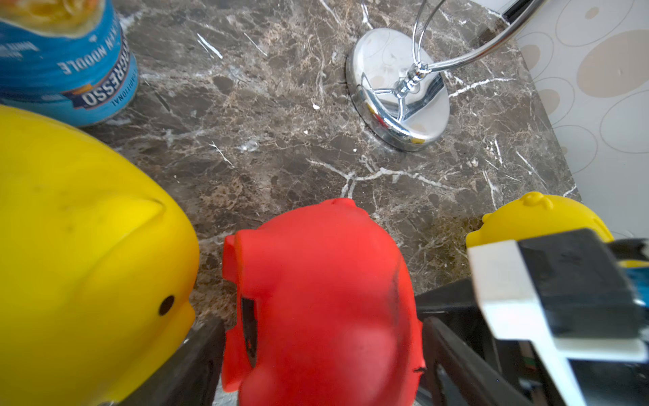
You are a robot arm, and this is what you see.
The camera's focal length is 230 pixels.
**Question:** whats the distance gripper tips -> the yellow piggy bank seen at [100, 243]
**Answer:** 0.079 meters

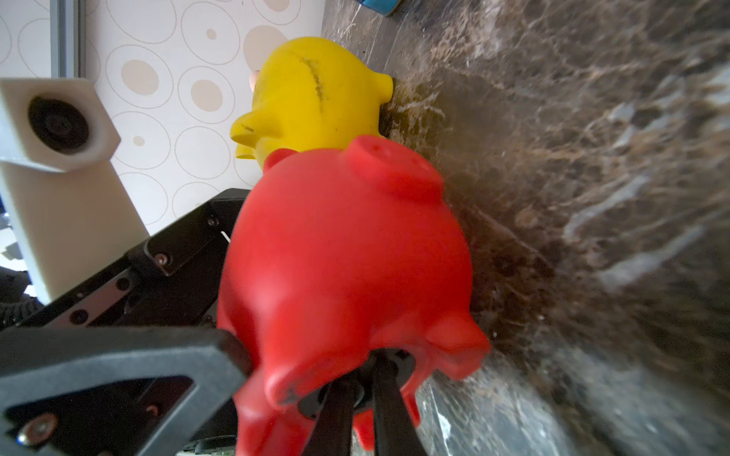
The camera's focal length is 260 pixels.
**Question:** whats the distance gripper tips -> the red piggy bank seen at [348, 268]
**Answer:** 0.049 meters

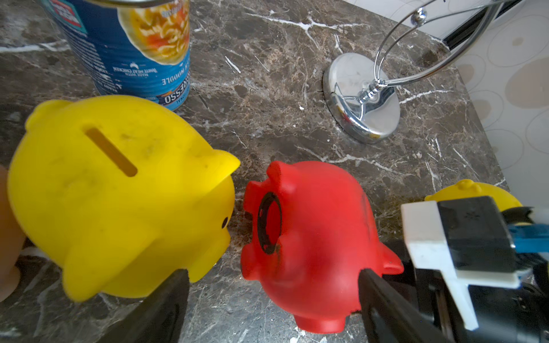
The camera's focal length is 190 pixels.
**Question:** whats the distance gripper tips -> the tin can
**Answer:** 0.153 meters

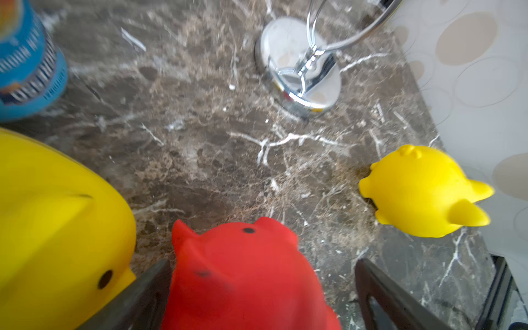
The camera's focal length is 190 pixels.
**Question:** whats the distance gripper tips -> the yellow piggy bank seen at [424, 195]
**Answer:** 0.224 meters

